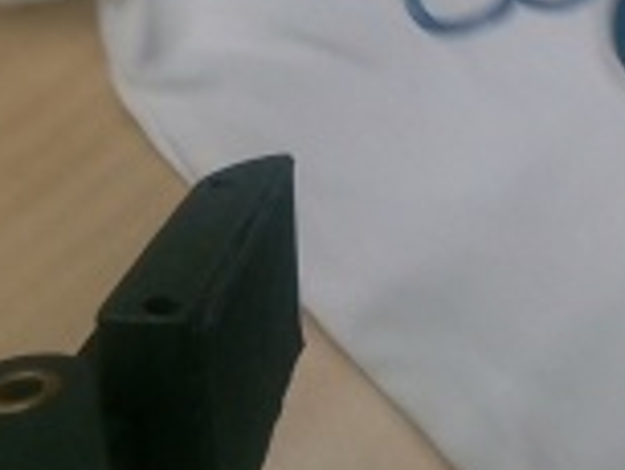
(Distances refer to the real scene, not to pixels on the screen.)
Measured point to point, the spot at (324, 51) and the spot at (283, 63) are 1 cm apart.
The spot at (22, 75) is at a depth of 23 cm.
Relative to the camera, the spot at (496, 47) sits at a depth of 21 cm.
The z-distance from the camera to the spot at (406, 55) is 21 cm.
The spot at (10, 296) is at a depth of 21 cm.
